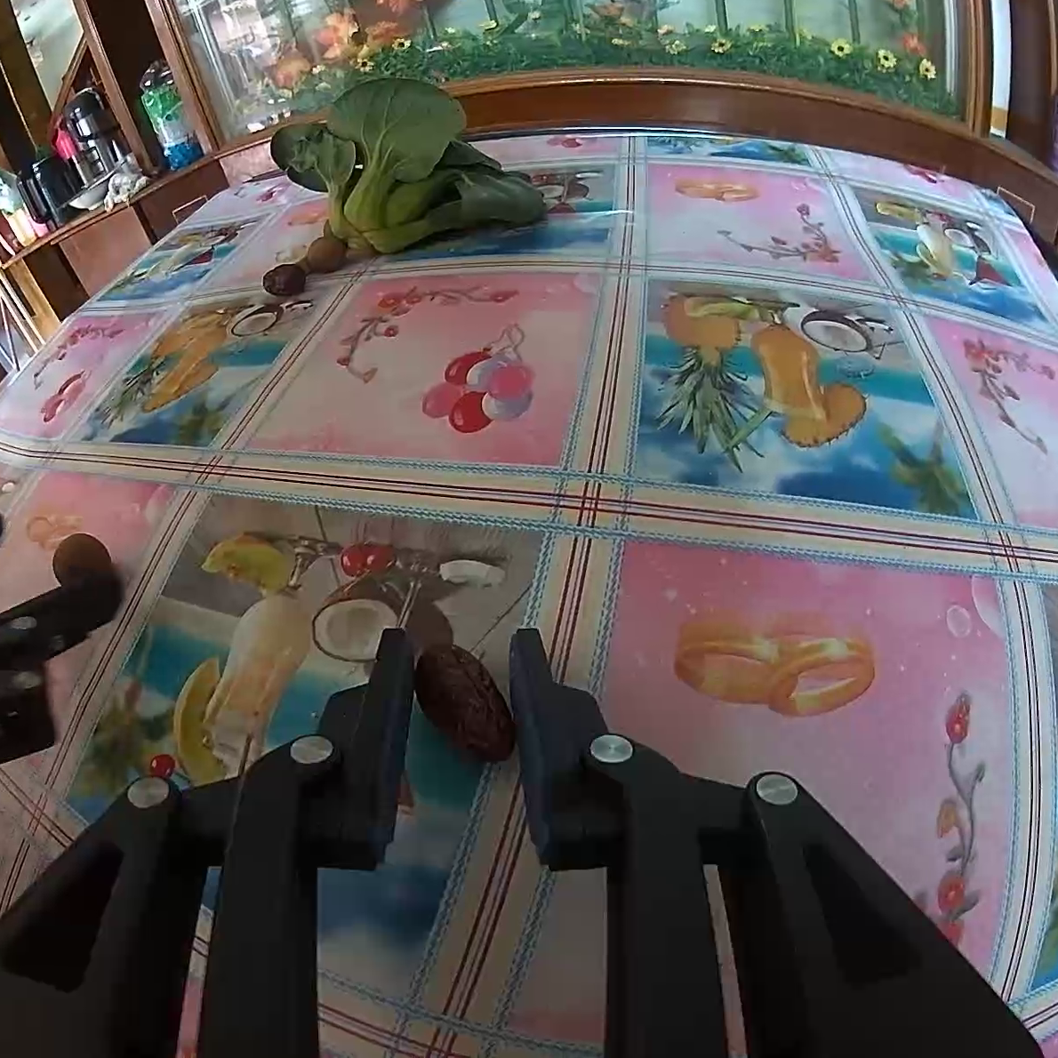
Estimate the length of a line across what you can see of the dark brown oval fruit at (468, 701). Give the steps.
True size ≈ 1.6 cm
Edge pixels: (433, 723), (495, 686)
Apparent size = √((495 - 433)² + (723 - 686)²) = 72 px
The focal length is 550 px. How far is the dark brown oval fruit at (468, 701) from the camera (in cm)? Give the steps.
Distance from the camera = focal length × true size / apparent size = 550 × 1.6 / 72 = 12.2 cm
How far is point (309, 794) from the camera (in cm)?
7.1
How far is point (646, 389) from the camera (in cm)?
17.9
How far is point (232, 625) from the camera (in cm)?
15.4
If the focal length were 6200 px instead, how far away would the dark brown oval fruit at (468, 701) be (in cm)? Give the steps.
Distance from the camera = focal length × true size / apparent size = 6200 × 1.6 / 72 = 137.8 cm
